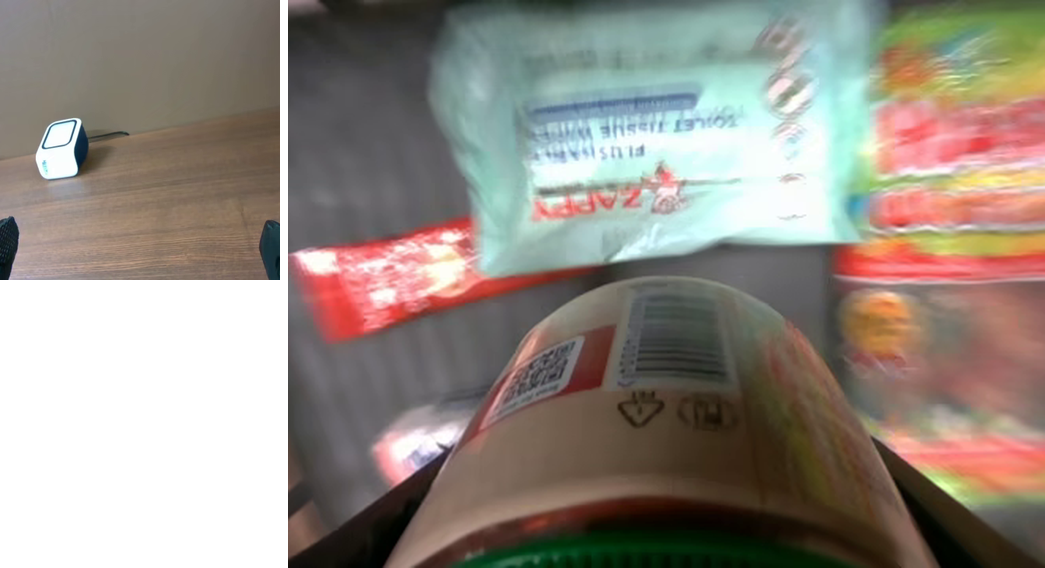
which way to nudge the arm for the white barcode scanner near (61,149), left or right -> Left
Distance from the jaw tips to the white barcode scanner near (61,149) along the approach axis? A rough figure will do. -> 38 cm
